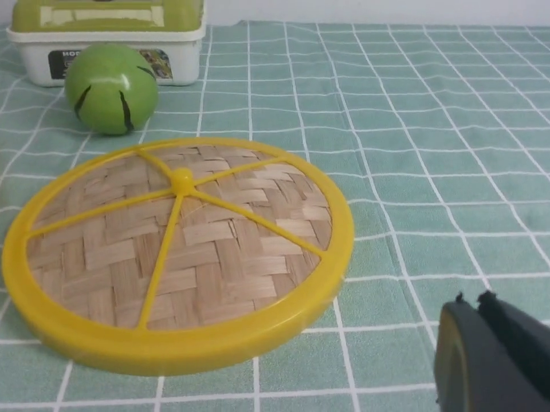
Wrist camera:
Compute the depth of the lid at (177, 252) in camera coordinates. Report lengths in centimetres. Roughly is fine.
about 30 centimetres

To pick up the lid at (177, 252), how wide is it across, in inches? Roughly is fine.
about 8 inches

